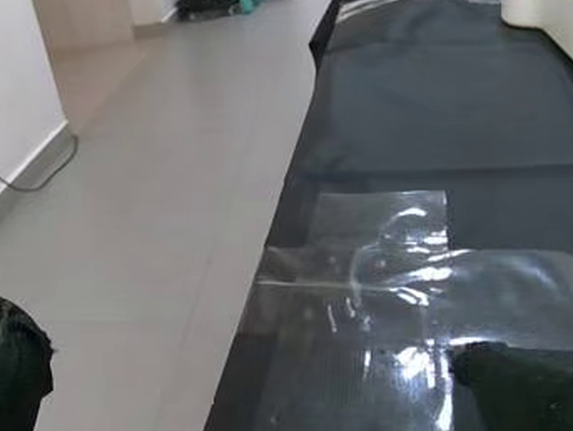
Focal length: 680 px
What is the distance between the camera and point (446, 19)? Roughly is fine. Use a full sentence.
The image puts point (446, 19) at a depth of 57 centimetres.

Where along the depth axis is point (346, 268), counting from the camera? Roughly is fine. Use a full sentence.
From the viewpoint of this photo, point (346, 268) is 29 centimetres away.

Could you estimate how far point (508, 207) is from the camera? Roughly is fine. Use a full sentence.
Judging by eye, point (508, 207) is 33 centimetres from the camera.

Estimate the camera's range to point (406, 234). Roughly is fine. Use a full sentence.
From the lens, point (406, 234) is about 31 centimetres away.

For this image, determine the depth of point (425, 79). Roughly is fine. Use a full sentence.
The distance from the camera to point (425, 79) comes out to 48 centimetres.

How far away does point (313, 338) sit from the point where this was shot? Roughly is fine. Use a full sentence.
In camera coordinates, point (313, 338) has a depth of 25 centimetres.

